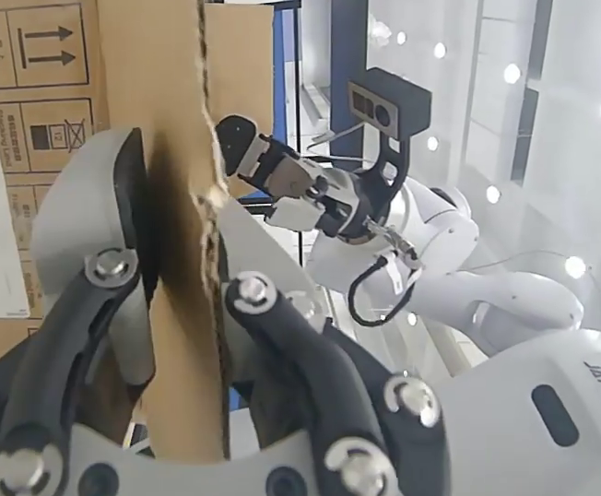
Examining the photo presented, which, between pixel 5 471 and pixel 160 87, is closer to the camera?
pixel 5 471

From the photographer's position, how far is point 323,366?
0.253 feet

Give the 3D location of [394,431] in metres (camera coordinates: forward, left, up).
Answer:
(0.077, -0.014, -0.028)

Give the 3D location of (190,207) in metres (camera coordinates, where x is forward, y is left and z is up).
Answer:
(0.101, 0.025, 0.009)

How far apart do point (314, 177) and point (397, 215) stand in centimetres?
9.7

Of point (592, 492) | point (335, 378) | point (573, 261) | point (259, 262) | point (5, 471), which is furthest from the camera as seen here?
point (573, 261)

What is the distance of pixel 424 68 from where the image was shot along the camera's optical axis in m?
6.01

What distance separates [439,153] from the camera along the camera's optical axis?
6.26m

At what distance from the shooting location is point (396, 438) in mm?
76

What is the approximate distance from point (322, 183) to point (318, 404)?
30.5 centimetres

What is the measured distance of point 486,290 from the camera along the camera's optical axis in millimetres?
704

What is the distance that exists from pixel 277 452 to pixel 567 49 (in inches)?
224.73

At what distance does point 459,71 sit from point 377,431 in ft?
20.71

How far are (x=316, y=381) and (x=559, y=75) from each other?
5.73 meters

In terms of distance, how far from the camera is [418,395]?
0.268 feet

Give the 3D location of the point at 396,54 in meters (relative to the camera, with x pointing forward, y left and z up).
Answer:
(6.253, -1.368, 2.682)

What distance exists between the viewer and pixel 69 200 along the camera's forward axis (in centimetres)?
9.0

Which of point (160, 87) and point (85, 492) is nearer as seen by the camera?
point (85, 492)

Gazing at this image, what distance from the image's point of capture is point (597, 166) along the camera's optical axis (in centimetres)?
478.1

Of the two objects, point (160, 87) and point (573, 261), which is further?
point (573, 261)

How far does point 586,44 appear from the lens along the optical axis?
4538mm

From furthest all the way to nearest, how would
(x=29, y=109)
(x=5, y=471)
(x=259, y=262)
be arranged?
(x=29, y=109), (x=259, y=262), (x=5, y=471)

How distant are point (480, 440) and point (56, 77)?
53.5 centimetres
